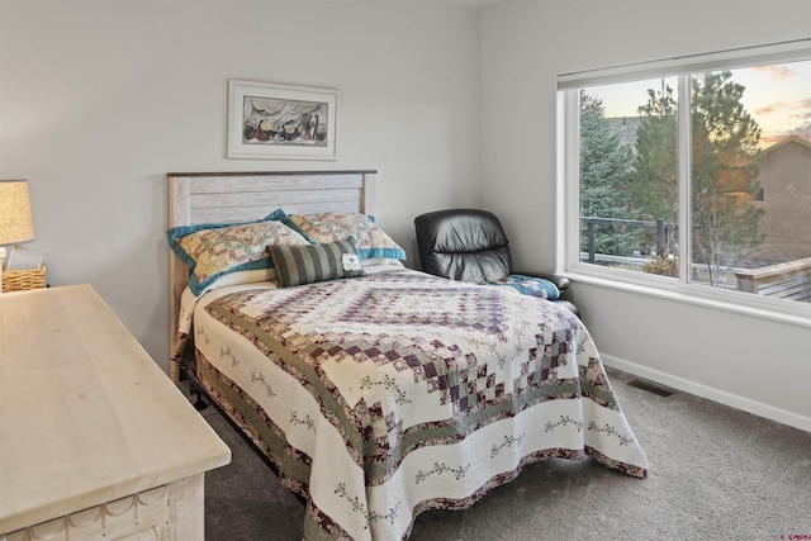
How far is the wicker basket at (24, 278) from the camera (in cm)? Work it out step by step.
Edge pixels: (2, 280), (46, 276)
Physical size ≈ 20.9 cm
Apparent size = √((46 - 2)² + (280 - 276)²) = 44 px
Focal length ≈ 590 px
Distance = focal length · physical size / apparent size = 590 · 20.9 / 44 = 280.2 cm
